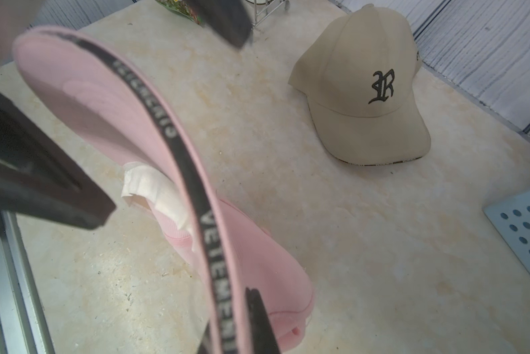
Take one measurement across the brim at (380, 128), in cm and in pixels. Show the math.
Physical size ≈ 16.3 cm
Edge pixels: (317, 133), (425, 125)
Size in pixels = sqrt((425 - 317)^2 + (133 - 125)^2) = 108 px
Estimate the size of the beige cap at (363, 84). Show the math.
Physical size ≈ 21.1 cm
Edge pixels: (333, 21), (399, 161)
Size in pixels = sqrt((399 - 333)^2 + (161 - 21)^2) = 155 px
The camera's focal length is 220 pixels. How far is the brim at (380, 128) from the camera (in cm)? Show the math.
Distance = focal length * physical size / size in pixels = 220 * 16.3 / 108 = 33.2 cm
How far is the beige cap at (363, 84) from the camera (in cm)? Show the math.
Distance = focal length * physical size / size in pixels = 220 * 21.1 / 155 = 29.9 cm
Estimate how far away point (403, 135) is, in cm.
33.3
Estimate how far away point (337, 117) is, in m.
0.35
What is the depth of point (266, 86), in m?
0.40
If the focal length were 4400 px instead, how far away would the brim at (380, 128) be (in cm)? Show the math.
Distance = focal length * physical size / size in pixels = 4400 * 16.3 / 108 = 664.1 cm
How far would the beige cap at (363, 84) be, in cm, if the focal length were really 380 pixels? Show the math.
Distance = focal length * physical size / size in pixels = 380 * 21.1 / 155 = 51.7 cm
